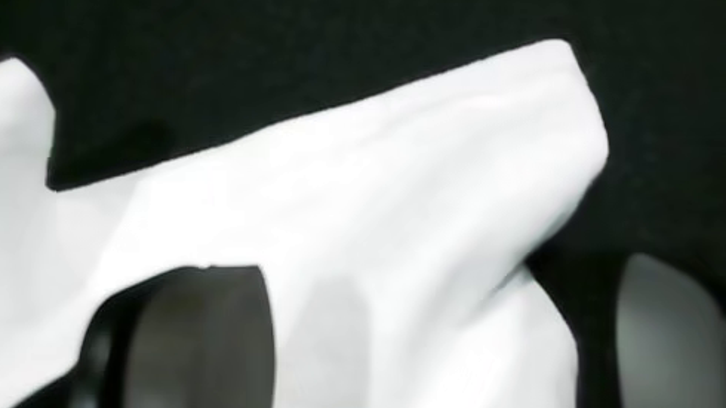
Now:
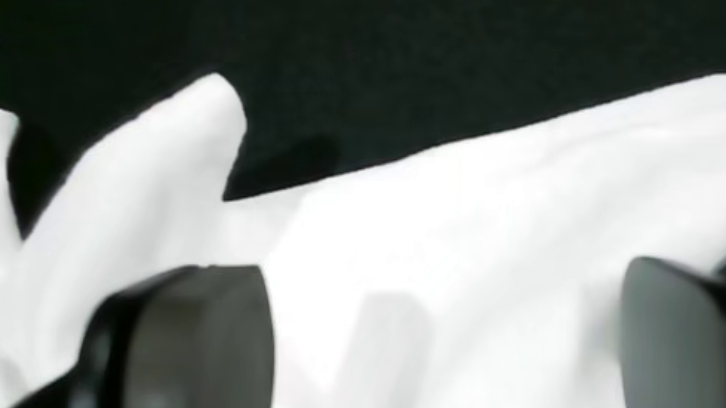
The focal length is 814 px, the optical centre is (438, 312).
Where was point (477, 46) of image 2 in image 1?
[312, 19]
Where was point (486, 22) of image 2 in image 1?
out of view
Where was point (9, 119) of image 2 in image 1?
out of view
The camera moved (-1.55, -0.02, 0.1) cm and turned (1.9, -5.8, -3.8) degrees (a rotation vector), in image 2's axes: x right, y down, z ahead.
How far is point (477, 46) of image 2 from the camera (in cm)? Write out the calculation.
In image 1: (312, 19)
Lens distortion: small
With the camera's turn undone = (312, 19) rotated by (-1.9, 5.8, 3.8) degrees = (415, 47)
Shift in x = 415 - 477 = -62 px
Pixels from centre = 415 - 438 = -23 px
Depth = (focal length * move right - pixels from centre * move ahead) / shift = (814 * (-1.55) - (-23) * 0.1) / (-62) = (-1261.7 - (-2.3)) / (-62) = -1259.4 / (-62) = 20.3 cm
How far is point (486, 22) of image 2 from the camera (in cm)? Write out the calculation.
In image 1: out of view, so can't triangulate
Depth ~ 20.2 cm
